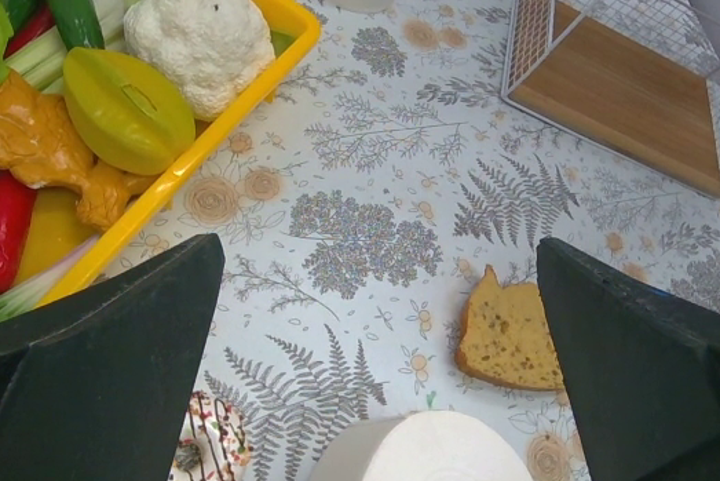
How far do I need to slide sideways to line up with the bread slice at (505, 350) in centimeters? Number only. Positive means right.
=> 10
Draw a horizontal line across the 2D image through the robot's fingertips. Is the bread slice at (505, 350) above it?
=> No.
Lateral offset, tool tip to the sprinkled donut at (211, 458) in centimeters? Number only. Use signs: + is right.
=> -10
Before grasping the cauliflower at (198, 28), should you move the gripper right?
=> No.
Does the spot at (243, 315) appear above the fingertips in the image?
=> No.
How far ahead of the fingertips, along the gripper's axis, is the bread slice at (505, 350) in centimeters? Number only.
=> 9
